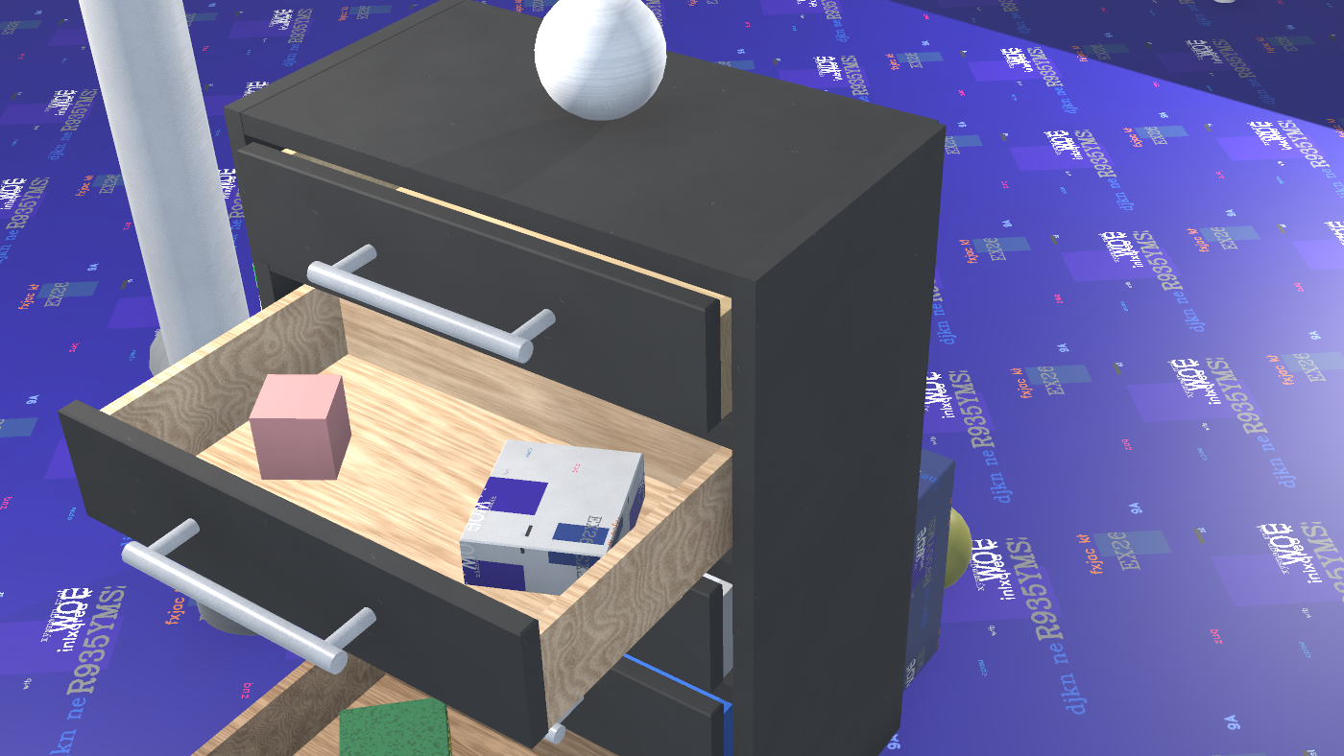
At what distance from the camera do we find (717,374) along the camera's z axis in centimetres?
75.8

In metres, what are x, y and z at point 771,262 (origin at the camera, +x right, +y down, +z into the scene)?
(0.044, -0.051, 0.733)

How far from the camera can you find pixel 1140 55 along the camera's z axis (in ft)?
6.402

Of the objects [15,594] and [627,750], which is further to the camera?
[15,594]

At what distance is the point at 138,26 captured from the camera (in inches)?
36.69

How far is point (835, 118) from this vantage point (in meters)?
0.851

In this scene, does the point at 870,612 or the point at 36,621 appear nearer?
the point at 870,612

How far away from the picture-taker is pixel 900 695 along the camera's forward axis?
106.4cm

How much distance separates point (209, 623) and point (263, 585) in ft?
1.358

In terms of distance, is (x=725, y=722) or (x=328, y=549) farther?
(x=725, y=722)

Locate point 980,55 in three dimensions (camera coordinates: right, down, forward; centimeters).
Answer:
(36.4, -38.1, 196.2)

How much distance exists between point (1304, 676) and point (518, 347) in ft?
2.108

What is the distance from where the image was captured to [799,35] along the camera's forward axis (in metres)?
2.021

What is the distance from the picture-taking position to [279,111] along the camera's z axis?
0.873 m

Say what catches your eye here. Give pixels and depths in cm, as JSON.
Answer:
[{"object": "cube", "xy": [300, 427], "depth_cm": 86.2}, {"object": "ball", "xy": [600, 57], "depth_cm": 81.0}]

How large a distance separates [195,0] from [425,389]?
54.99 inches

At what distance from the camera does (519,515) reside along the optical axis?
807 mm

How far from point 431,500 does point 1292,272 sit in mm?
986
